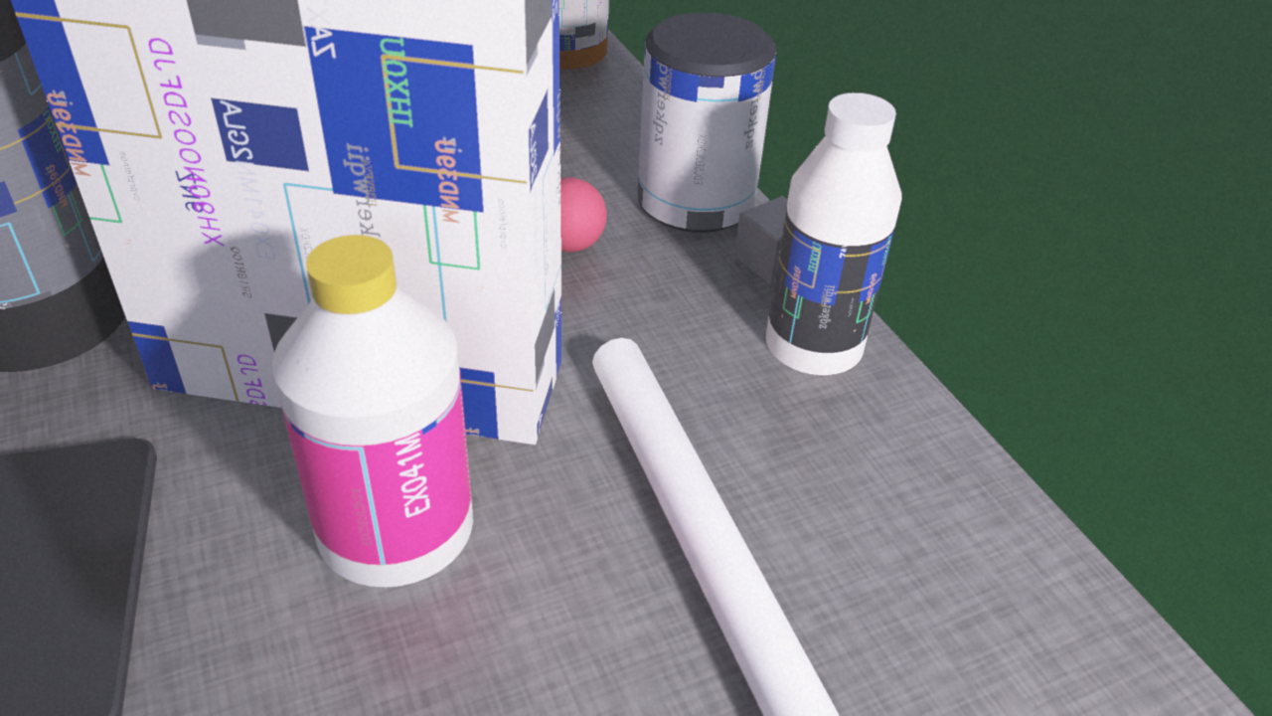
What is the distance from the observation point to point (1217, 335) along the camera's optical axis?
209.8 cm

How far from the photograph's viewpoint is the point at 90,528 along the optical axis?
1.486 ft

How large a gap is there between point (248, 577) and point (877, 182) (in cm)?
32.7

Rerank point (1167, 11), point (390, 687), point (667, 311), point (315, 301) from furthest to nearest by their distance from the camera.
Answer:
point (1167, 11) → point (667, 311) → point (390, 687) → point (315, 301)

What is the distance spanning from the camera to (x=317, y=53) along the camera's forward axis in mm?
388

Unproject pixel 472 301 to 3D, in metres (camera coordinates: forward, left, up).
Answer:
(0.456, 0.070, 0.024)

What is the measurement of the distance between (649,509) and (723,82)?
0.240 meters

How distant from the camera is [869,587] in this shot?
45.7cm

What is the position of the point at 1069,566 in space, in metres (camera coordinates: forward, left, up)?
(0.470, -0.192, -0.092)

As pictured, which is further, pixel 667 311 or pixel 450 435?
pixel 667 311

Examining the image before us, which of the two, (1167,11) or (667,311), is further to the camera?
(1167,11)

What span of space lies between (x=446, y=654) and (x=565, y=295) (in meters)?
0.233

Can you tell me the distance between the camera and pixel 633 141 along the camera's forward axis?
28.45 inches

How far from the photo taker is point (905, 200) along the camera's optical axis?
2410 mm

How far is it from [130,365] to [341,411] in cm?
22.2

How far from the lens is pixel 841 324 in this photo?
21.02 inches

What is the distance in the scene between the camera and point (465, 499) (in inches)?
17.78
